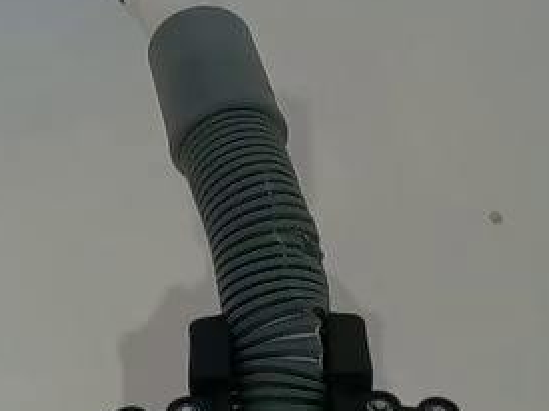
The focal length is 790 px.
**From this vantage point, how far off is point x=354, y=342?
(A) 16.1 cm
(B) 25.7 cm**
(A)

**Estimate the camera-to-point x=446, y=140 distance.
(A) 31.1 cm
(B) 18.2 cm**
(A)

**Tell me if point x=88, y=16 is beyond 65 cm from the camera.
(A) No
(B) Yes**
(A)

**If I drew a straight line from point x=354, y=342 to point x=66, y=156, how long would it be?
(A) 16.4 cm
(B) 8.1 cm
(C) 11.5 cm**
(A)

